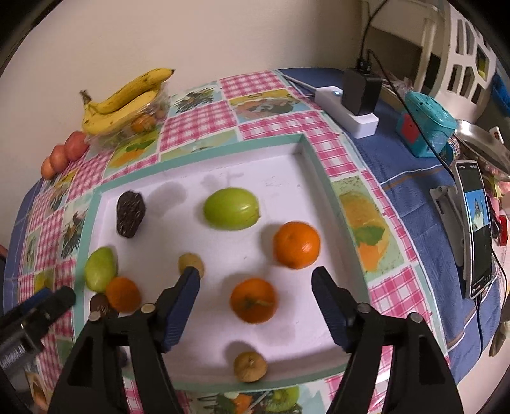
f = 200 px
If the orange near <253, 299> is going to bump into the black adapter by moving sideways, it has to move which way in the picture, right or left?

right

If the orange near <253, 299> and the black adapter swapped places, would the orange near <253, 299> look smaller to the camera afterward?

yes

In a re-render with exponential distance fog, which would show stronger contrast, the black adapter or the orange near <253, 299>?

the orange

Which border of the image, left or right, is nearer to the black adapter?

right

